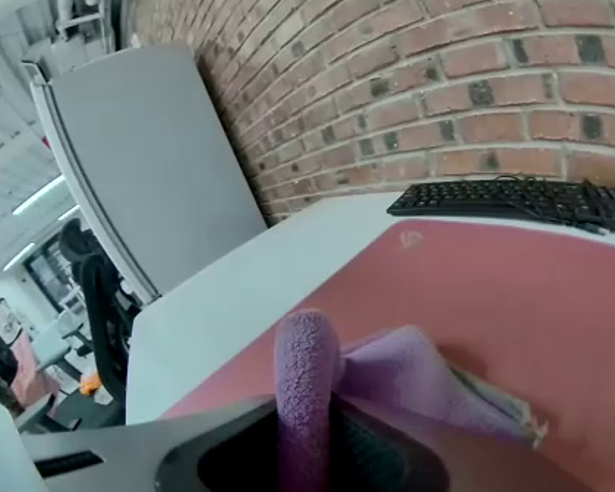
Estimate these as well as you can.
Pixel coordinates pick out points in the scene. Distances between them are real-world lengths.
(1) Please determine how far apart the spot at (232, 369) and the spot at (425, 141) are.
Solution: About 497 mm
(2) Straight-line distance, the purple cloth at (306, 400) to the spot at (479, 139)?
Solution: About 468 mm
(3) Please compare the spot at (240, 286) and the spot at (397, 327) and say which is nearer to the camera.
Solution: The spot at (397, 327)
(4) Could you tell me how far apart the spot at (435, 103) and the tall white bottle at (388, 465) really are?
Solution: This image doesn't seem to have a tall white bottle in it.
